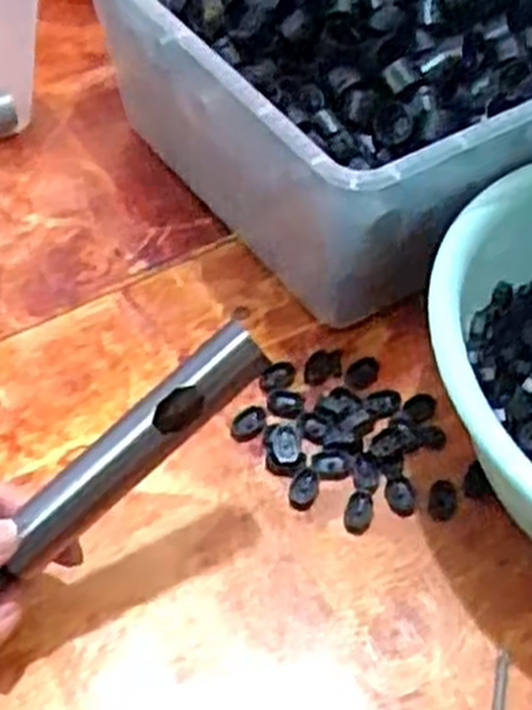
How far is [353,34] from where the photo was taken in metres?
0.563

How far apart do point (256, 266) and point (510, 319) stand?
0.165 m

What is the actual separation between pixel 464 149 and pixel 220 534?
230mm

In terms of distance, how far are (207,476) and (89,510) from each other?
0.353ft

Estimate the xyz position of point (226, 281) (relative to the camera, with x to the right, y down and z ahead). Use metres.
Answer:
(-0.024, -0.046, 0.600)

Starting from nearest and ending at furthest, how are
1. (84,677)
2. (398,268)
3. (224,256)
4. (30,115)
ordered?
1. (84,677)
2. (398,268)
3. (224,256)
4. (30,115)

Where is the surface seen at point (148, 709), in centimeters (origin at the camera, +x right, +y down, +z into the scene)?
(-5.3, 16.0, 43.2)

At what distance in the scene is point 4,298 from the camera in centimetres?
58.4

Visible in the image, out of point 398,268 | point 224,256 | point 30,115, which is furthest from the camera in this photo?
point 30,115

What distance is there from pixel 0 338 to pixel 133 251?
102mm

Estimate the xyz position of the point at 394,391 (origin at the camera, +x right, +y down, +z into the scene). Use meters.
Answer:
(0.074, 0.021, 0.543)

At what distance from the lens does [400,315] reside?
0.580 meters

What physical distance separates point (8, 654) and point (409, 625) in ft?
0.614

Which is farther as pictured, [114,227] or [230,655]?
[114,227]

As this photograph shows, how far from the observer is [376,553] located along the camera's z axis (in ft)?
1.588

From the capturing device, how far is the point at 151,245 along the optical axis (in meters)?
0.623

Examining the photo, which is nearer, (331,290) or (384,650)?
(384,650)

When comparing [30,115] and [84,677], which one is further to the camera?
[30,115]

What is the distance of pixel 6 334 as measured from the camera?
0.568 meters

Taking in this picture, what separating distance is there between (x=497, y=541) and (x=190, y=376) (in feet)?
0.643

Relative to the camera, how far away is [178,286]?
0.599m

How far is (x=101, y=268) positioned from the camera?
60.5 cm

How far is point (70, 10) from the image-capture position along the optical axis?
0.775 metres
